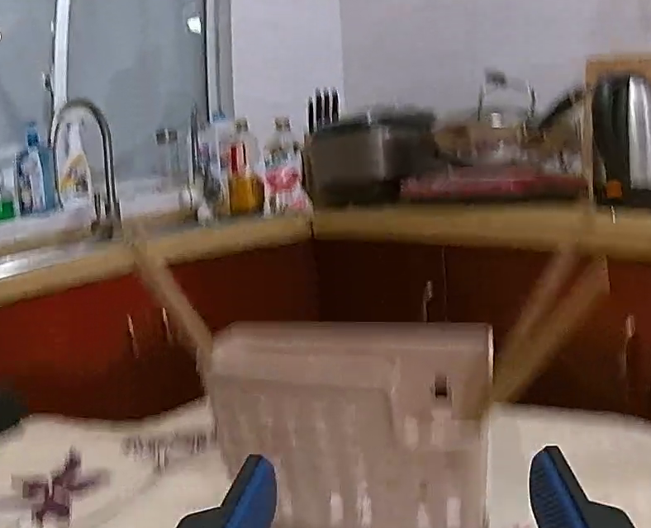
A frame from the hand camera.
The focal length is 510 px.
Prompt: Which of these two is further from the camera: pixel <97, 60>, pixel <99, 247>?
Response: pixel <97, 60>

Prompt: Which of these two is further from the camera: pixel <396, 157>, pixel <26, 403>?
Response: pixel <396, 157>

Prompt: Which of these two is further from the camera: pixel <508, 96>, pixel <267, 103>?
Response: pixel <267, 103>

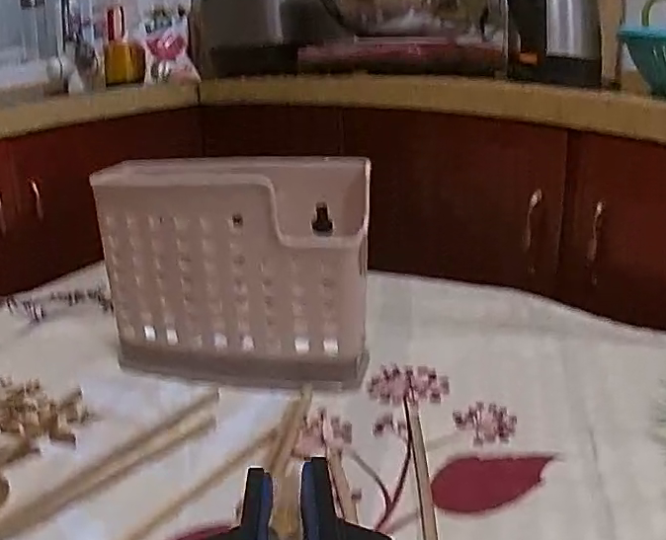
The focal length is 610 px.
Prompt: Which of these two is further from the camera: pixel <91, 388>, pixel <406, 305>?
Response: pixel <406, 305>

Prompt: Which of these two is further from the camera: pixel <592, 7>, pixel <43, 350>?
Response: pixel <592, 7>

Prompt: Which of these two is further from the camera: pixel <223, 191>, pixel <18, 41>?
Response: pixel <18, 41>

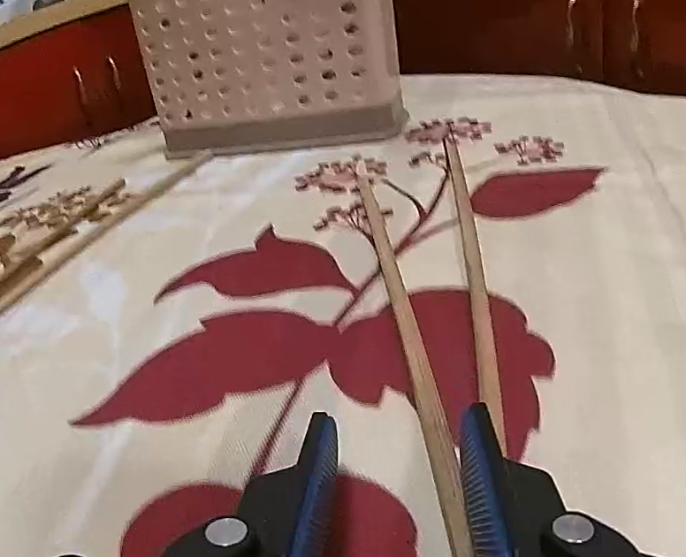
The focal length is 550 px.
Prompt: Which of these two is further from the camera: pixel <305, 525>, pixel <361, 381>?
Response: pixel <361, 381>

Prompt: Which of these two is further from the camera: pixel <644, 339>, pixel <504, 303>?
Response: pixel <504, 303>

